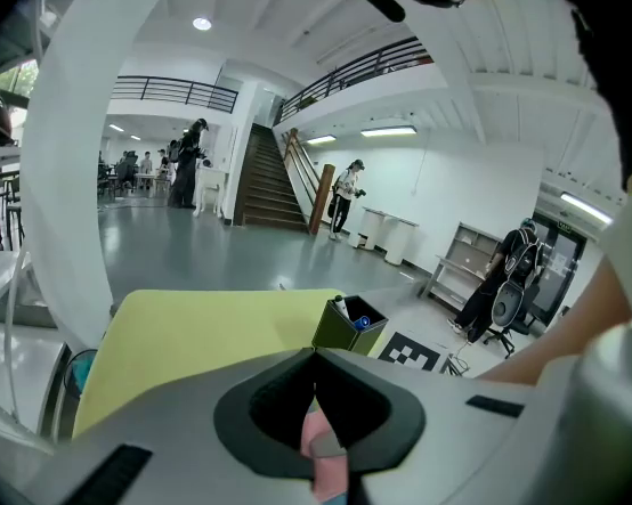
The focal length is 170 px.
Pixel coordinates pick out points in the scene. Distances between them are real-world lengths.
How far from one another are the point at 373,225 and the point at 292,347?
3.015m

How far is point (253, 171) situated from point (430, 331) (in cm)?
394.0

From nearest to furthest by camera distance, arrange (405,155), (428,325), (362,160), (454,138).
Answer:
(428,325) → (454,138) → (405,155) → (362,160)

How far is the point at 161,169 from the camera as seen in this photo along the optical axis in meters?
3.551

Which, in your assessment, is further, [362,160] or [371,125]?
[362,160]

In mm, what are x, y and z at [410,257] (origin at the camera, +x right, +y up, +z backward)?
(1717, -70, -2944)

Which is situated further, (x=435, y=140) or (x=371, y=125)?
(x=371, y=125)

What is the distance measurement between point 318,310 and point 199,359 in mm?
309

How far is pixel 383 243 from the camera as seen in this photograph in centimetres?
338.0

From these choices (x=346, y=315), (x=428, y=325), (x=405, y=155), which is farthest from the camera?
(x=405, y=155)

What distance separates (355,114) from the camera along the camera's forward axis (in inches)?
109.67

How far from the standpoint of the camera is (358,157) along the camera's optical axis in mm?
3752

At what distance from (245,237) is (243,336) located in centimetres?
190.0

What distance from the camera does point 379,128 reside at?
105.25 inches

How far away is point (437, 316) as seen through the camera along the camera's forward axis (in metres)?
1.981

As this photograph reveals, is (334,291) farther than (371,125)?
No

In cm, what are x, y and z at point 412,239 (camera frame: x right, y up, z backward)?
(173.4, 24.0, -289.8)

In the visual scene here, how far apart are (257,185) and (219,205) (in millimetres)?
900

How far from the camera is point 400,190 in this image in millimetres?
3020

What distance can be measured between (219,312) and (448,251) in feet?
9.674

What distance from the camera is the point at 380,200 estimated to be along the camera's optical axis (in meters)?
3.378

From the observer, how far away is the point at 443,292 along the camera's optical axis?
2312 mm

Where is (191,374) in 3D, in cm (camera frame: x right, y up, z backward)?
(-19.6, -18.9, -19.7)
